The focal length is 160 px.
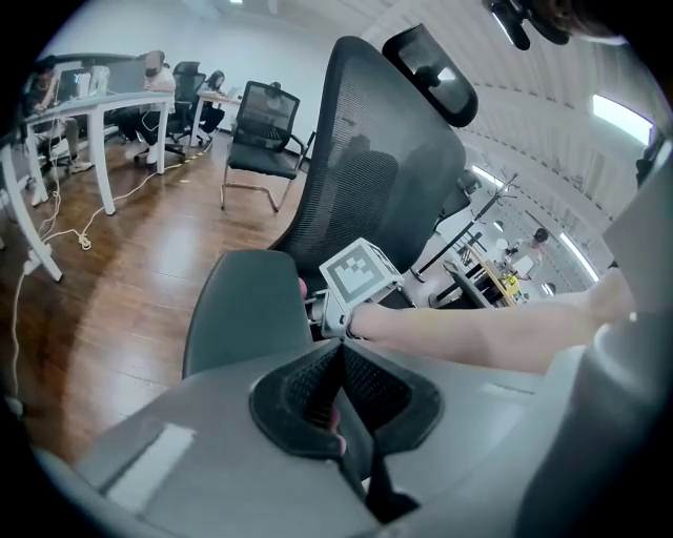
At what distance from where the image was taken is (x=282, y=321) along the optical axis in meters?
0.10

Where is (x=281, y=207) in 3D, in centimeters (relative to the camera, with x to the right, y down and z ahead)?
(-51.8, -54.7, 139.8)

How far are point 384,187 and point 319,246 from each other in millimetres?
196

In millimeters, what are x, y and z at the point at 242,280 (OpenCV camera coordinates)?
(-72, 11, 111)

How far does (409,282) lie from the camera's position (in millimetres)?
1726

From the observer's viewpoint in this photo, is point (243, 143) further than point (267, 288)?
Yes

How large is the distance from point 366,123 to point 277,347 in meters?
0.37

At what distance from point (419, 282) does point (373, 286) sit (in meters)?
1.97

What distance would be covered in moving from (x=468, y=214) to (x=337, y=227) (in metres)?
5.24

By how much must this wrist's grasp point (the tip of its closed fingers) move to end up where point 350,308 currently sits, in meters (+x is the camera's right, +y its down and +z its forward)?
(0.007, -0.008, 0.054)

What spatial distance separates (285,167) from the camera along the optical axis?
1.02 metres

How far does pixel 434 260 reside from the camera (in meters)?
1.84

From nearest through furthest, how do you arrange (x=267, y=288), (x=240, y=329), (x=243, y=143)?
(x=240, y=329) → (x=267, y=288) → (x=243, y=143)

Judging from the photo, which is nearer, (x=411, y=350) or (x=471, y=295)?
(x=411, y=350)

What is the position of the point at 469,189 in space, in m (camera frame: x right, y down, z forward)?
(1.133, -0.649, 1.041)

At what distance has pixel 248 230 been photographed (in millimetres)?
1042

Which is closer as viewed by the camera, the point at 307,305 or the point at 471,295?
the point at 307,305

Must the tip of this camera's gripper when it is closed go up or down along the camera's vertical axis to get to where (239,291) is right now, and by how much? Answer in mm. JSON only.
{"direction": "up", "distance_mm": 35}

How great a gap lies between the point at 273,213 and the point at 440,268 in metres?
2.81

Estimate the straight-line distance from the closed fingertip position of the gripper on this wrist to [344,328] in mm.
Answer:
62

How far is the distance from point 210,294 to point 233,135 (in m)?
1.15

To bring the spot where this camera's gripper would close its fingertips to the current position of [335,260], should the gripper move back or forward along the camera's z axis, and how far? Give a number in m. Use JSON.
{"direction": "forward", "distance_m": 0.076}

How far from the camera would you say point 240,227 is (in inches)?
40.31

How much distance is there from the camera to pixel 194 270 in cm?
66.8

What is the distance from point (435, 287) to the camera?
2.02 meters

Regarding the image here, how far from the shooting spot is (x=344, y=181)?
283mm

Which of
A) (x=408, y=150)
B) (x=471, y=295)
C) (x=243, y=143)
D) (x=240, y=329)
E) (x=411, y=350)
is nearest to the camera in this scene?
(x=240, y=329)
